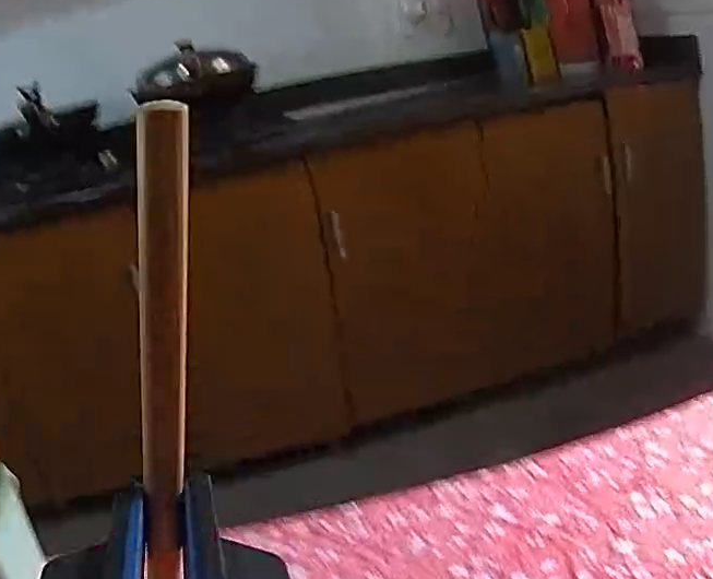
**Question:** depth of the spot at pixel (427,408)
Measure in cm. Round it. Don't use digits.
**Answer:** One hundred seventy-three centimetres.

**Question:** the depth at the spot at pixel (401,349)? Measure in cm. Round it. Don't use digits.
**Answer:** One hundred sixty-two centimetres.

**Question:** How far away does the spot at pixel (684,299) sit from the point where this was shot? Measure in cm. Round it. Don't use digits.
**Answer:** One hundred eighty-seven centimetres.

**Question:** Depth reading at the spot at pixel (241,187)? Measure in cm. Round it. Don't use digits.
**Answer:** One hundred thirty-nine centimetres.

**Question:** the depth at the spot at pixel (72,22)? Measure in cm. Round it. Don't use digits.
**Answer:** One hundred sixty-eight centimetres.

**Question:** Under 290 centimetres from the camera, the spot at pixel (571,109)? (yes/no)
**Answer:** Yes.

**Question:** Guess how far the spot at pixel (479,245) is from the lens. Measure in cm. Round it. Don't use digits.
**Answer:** One hundred sixty centimetres.

